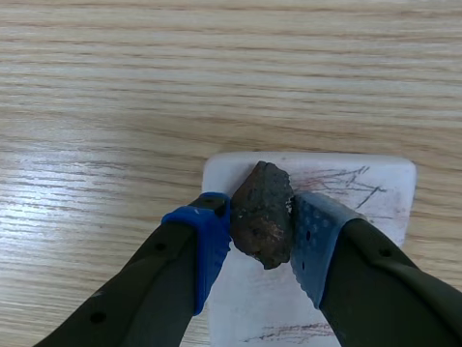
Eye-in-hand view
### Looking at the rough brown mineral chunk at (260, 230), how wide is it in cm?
The breadth of the rough brown mineral chunk at (260, 230) is about 2.0 centimetres.

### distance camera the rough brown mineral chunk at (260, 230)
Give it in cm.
The photo places the rough brown mineral chunk at (260, 230) at a depth of 12.7 centimetres.

